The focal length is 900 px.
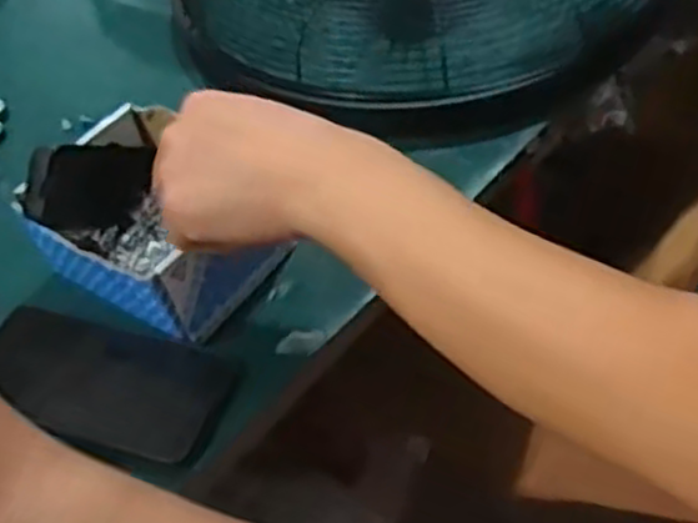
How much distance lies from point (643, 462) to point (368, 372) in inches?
38.15

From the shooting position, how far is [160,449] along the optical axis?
526 millimetres

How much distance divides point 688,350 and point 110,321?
387 millimetres

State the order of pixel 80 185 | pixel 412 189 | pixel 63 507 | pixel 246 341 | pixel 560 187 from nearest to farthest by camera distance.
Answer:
pixel 63 507 < pixel 412 189 < pixel 246 341 < pixel 80 185 < pixel 560 187

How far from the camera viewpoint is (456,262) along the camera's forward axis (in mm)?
384

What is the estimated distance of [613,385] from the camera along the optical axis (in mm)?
367

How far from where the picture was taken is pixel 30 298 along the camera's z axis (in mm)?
627

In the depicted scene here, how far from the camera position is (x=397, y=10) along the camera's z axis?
0.773 meters

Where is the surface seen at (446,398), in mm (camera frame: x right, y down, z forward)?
(152, 211, 1381)

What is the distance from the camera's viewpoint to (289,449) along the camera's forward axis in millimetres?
1288

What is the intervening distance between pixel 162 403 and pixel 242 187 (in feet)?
0.565

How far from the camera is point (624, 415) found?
1.196 feet

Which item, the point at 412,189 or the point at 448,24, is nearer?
the point at 412,189

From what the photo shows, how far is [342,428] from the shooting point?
1.323m

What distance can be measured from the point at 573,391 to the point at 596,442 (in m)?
0.023

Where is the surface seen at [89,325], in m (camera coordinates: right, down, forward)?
(-0.168, 0.041, 0.611)

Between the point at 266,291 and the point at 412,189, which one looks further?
the point at 266,291

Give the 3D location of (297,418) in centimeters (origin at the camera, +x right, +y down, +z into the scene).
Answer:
(-6.9, 21.9, 127.8)

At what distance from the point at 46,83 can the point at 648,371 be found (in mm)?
601

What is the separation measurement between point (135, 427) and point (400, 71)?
1.242 ft

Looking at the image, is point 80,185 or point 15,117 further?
point 15,117

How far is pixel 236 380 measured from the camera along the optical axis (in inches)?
21.63

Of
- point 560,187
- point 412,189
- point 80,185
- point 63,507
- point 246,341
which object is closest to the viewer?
point 63,507
